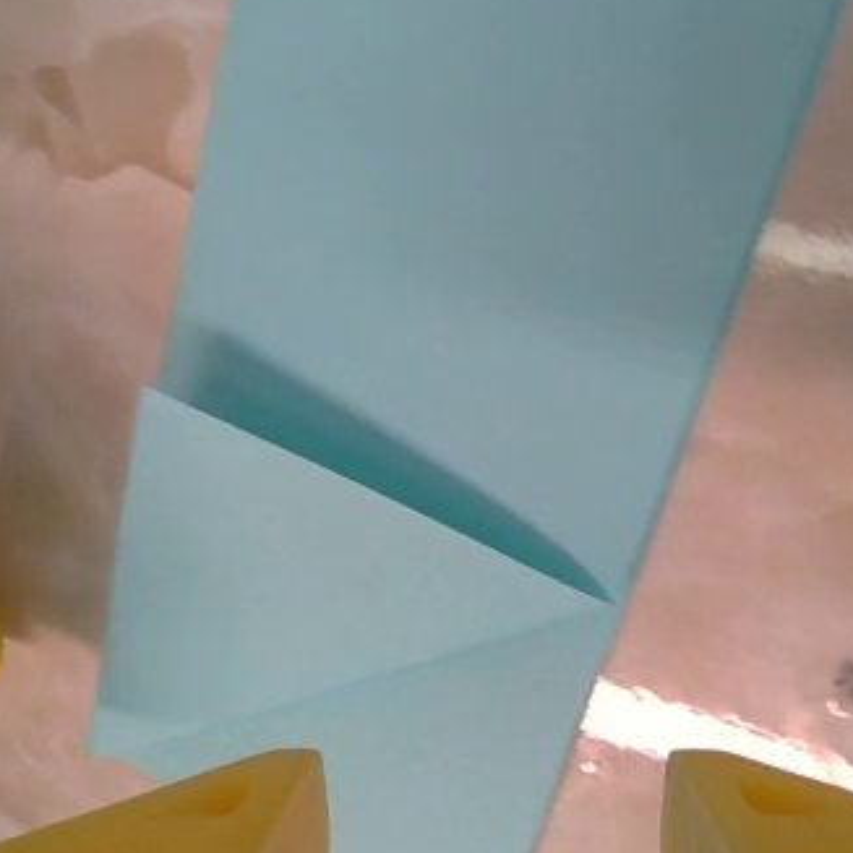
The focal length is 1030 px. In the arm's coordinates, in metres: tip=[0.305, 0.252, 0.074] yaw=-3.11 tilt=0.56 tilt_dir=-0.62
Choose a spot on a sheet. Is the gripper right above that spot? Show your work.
Sheet: at (491, 243)
Going straight down, the gripper lands at: (693, 601)
Gap right in the image ≈ -0.032 m
Gap up in the image ≈ 0.053 m
Image right, in the arm's axes = (cos(yaw), sin(yaw)) = (cos(-3.11), sin(-3.11)) = (-1.000, -0.032)
Image up, in the arm's axes = (-sin(yaw), cos(yaw)) = (0.032, -1.000)
Move = gap right × image right + gap up × image up = -0.032 × (-1.000, -0.032) + 0.053 × (0.032, -1.000) = (0.034, -0.052) m
New position = tip + move = (0.305, 0.252) + (0.034, -0.052) = (0.339, 0.200) m
Distance to move = √(0.034² + (-0.052)²) = 0.062 m
Lined up (within 0.02 m)? 0.062 ≥ 0.02, so no
